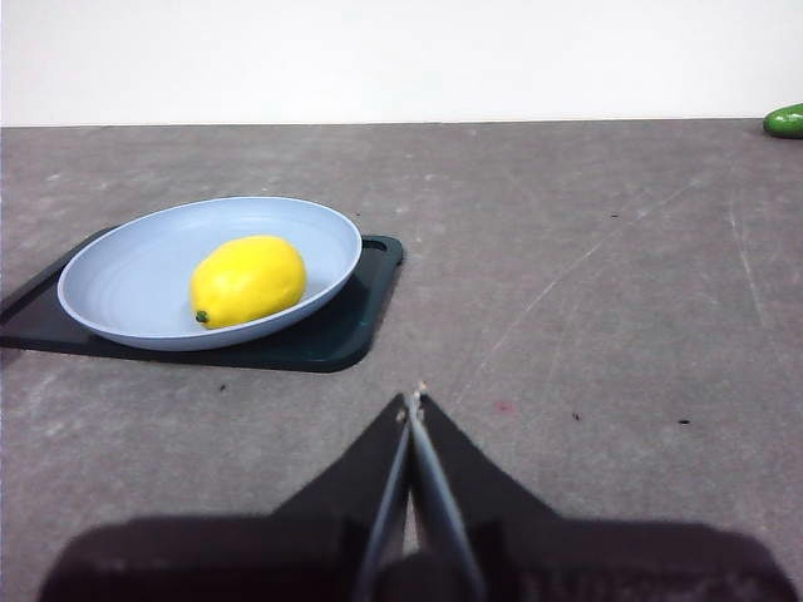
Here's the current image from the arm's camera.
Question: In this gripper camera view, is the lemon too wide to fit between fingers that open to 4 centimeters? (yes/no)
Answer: Yes

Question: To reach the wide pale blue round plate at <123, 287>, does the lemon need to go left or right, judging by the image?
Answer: Left

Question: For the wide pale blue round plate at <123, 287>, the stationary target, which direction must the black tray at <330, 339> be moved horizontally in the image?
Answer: Left

